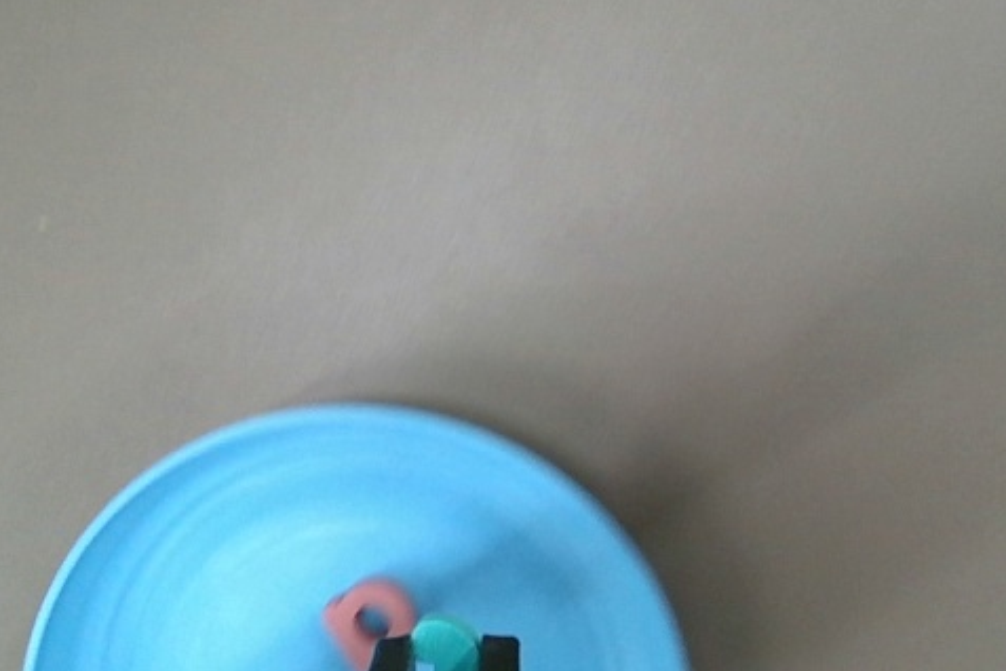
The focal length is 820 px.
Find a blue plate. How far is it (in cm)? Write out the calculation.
Pixel: (178, 640)
Edges: (36, 623), (648, 571)
Apparent size = √((648 - 36)² + (623 - 571)²) = 614 px
Actual size ≈ 17.9 cm
Depth = focal length × actual size / apparent size = 820 × 17.9 / 614 = 23.9 cm
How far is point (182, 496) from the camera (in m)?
0.243
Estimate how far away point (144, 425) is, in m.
0.255
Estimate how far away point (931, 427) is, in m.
0.252
